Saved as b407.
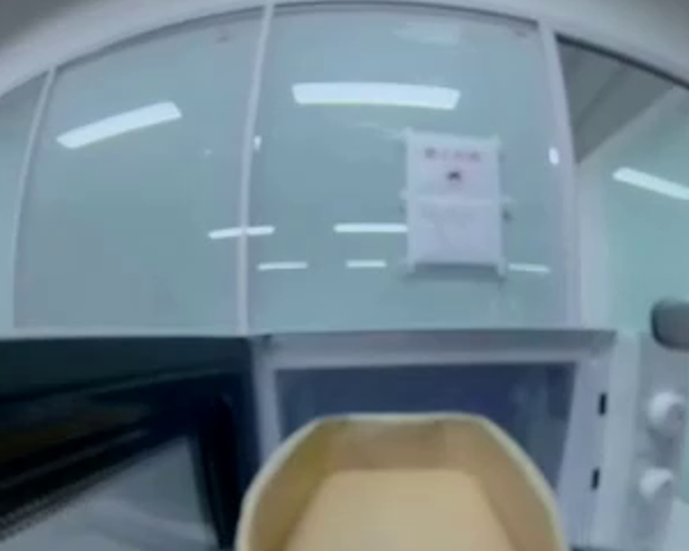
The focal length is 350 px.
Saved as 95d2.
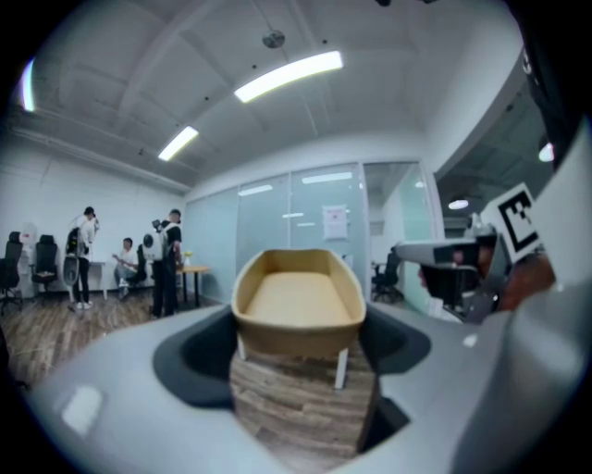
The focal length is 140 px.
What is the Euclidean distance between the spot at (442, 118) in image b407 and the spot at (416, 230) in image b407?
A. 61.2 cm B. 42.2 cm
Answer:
B
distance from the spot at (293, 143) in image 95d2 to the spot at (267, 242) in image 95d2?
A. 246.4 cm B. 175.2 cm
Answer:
B
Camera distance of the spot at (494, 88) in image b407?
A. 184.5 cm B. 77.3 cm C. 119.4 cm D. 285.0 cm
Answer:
C
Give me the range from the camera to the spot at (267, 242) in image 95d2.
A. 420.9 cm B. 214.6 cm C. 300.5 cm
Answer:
B
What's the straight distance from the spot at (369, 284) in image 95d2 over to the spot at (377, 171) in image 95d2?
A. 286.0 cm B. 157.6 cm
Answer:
B
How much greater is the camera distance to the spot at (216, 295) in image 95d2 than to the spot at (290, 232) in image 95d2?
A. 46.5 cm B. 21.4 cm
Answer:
A
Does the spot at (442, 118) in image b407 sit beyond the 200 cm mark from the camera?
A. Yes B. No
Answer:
B
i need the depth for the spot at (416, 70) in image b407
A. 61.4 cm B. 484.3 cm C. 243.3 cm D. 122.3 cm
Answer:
D
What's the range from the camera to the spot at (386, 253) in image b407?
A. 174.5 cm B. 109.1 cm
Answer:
B
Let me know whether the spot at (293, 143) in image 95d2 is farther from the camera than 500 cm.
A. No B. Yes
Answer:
A
